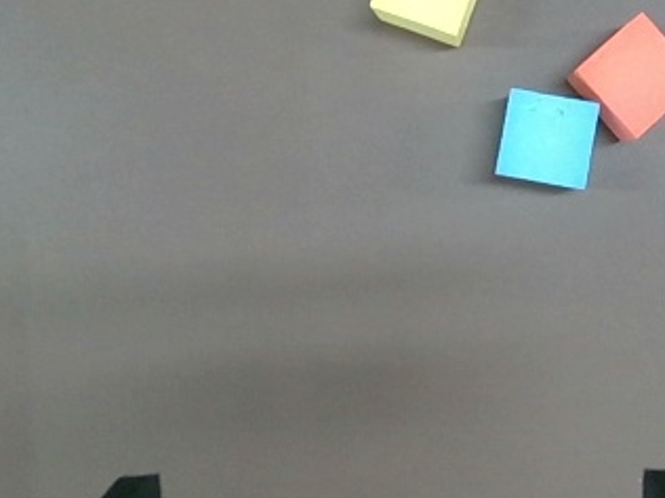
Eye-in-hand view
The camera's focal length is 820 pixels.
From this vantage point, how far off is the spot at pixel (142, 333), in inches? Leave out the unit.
25.8
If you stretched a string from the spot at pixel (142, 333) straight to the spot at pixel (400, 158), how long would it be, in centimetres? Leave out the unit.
23.9
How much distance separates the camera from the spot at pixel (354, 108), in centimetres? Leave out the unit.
60.6
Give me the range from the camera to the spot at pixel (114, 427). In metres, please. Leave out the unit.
0.667
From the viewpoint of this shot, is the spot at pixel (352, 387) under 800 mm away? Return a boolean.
True
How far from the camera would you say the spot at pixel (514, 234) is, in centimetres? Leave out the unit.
59.3
